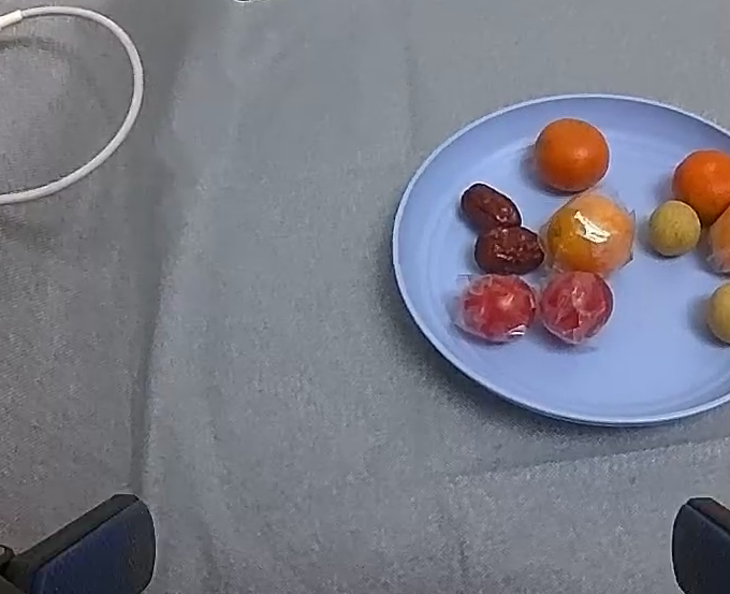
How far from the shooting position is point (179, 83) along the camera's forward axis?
0.47 metres

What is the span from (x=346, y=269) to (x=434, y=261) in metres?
0.05

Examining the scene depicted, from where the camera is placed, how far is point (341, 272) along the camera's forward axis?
39.7cm

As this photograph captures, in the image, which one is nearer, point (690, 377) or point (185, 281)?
point (690, 377)

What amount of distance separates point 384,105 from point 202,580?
291 mm

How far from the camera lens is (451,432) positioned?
1.094 feet

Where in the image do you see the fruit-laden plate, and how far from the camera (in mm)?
(658,390), 323 mm

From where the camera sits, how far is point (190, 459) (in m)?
0.35

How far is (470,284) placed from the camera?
0.35 m

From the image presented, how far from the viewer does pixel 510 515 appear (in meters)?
0.31

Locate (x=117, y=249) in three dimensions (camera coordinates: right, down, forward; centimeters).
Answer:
(-11.2, -2.1, 34.8)

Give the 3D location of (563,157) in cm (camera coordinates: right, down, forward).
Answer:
(9.8, -7.0, 38.6)

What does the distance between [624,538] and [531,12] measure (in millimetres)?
359

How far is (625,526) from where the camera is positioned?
0.29 meters

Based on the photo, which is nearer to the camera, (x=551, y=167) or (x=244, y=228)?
(x=551, y=167)

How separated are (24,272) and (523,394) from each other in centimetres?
21.0

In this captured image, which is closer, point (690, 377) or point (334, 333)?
point (690, 377)

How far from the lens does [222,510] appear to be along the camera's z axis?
33.0 cm
